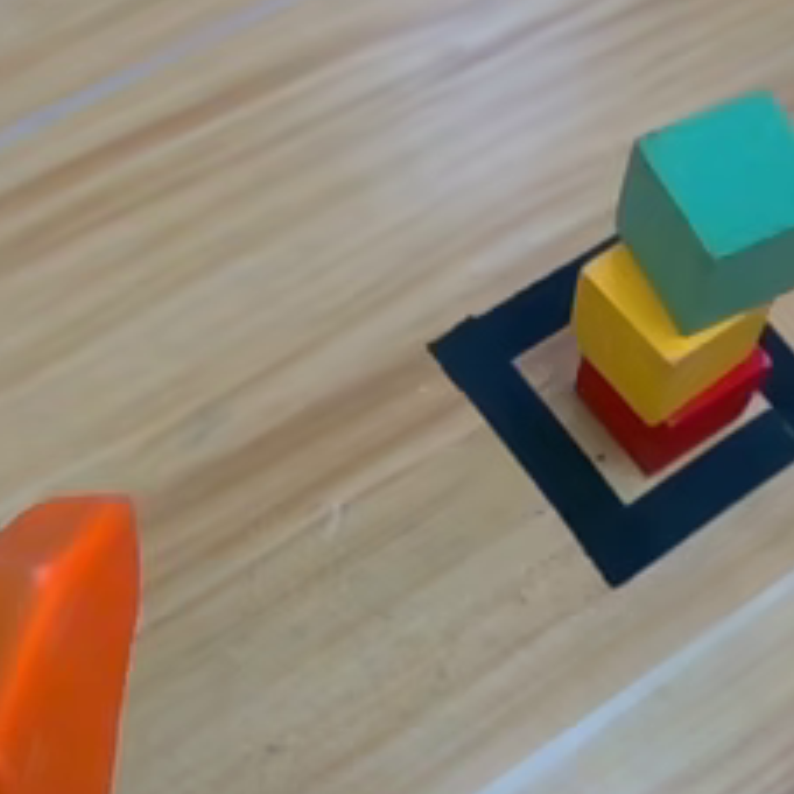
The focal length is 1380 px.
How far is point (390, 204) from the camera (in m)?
0.48
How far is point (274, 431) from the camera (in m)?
0.44
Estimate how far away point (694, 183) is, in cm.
34.6
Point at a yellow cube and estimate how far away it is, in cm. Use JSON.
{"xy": [624, 334], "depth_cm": 38.2}
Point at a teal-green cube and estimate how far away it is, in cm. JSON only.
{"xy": [732, 204], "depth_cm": 34.4}
